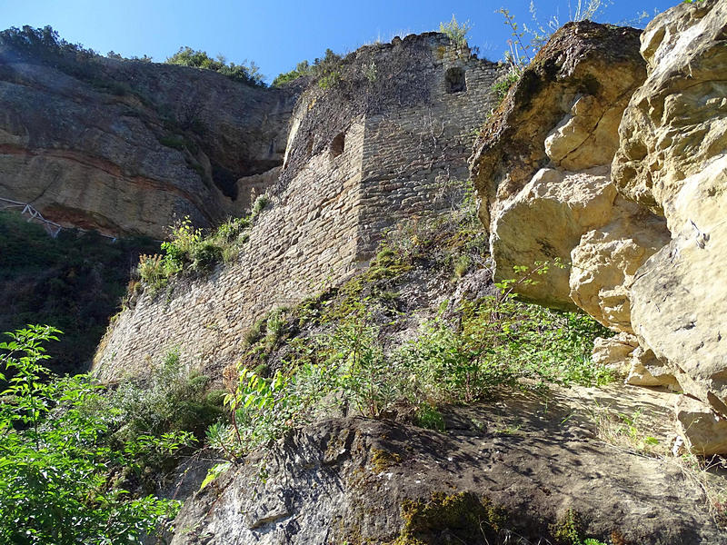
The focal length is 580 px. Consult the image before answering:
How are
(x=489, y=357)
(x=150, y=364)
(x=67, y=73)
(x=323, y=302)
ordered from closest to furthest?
(x=489, y=357) → (x=323, y=302) → (x=150, y=364) → (x=67, y=73)

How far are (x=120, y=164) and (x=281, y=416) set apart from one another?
16.3 metres

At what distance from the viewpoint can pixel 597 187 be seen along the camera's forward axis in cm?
320

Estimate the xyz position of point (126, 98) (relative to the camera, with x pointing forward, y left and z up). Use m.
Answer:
(19.30, 7.91, 5.82)

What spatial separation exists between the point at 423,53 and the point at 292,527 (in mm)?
8705

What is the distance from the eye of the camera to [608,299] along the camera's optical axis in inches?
123

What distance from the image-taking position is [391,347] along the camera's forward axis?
16.7 feet

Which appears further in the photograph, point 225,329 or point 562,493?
point 225,329

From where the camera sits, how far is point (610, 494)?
91.4 inches

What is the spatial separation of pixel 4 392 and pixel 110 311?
38.6 feet

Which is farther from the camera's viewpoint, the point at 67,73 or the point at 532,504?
the point at 67,73

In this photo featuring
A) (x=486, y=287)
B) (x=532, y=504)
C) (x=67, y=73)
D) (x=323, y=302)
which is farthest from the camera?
(x=67, y=73)

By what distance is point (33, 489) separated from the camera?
2.78 metres

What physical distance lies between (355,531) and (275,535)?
1.51 feet

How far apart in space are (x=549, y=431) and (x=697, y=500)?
0.79 meters

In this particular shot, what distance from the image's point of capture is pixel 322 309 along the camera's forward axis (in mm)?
6977

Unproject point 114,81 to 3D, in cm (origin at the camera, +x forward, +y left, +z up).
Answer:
(1986, 858, 658)

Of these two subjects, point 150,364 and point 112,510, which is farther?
point 150,364

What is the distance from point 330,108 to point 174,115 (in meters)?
12.0

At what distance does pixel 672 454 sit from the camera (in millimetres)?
2578

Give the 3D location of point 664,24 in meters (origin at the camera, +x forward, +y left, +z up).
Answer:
(2.85, -1.49, 1.23)

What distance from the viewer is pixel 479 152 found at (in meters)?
3.96

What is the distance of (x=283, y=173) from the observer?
10.6 meters
